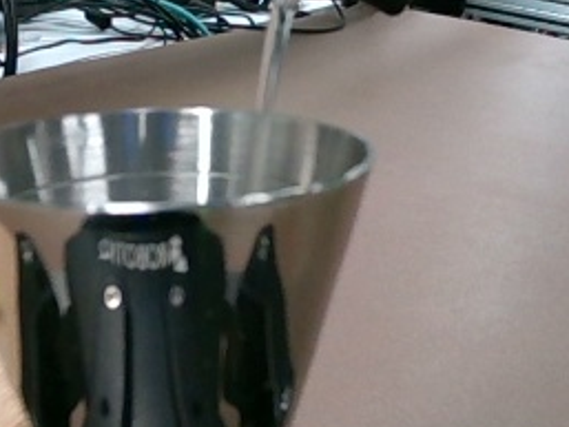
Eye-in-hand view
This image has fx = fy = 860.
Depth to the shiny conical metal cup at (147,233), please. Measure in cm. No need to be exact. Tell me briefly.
About 8 centimeters from the camera.
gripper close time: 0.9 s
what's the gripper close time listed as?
The gripper close time is listed as 0.9 s.
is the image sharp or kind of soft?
It's a bit soft and low-res, with fine details blurred.
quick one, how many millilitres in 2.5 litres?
2.5 litres is 2500 millilitres.
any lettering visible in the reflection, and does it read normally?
There's pale lettering on the dark reflected shape, but it looks mirrored, so it doesn't read normally.
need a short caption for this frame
A shiny metal cup on a brown surface, with tangled cables in the background.
